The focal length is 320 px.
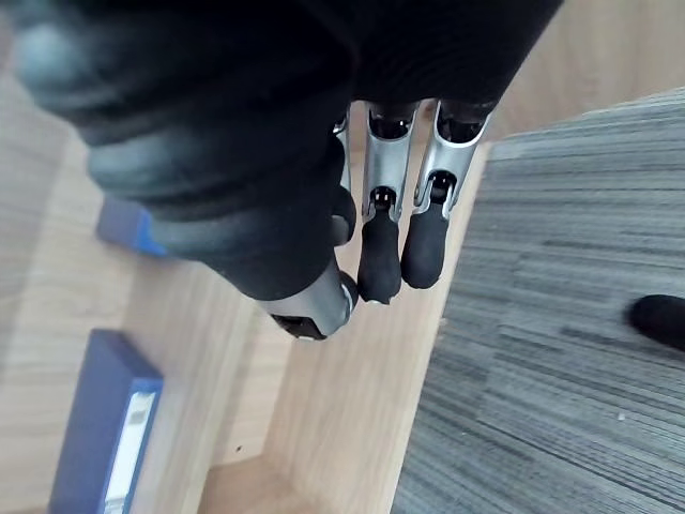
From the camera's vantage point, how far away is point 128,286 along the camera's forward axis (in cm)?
56.9

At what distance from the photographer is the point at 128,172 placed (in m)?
0.052

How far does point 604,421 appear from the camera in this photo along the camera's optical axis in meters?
0.484

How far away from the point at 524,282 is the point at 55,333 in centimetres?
80.5

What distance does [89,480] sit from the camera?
44.3cm

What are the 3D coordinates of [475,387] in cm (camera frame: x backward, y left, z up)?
(-61.6, -27.2, -22.4)

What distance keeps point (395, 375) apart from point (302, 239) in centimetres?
63.8

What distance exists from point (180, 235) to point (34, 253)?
581mm

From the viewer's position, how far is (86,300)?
0.528 meters

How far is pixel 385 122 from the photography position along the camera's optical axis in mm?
113

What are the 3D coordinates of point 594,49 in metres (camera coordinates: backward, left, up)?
(-0.420, -0.349, 0.293)

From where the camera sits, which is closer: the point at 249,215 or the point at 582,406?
the point at 249,215

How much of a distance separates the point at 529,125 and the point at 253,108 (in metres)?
0.699

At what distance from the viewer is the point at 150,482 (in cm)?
42.9

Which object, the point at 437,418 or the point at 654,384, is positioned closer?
the point at 654,384

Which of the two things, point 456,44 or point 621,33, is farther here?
point 621,33

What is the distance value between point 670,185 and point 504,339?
13.92 inches

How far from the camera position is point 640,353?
0.474m

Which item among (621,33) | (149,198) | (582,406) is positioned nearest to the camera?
(149,198)

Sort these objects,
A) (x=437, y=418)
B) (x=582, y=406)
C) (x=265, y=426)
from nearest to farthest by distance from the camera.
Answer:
(x=582, y=406)
(x=437, y=418)
(x=265, y=426)

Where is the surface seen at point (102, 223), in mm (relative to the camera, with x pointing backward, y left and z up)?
(-520, 372, 75)

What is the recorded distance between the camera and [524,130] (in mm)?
601

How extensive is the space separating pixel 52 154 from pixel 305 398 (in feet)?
2.209
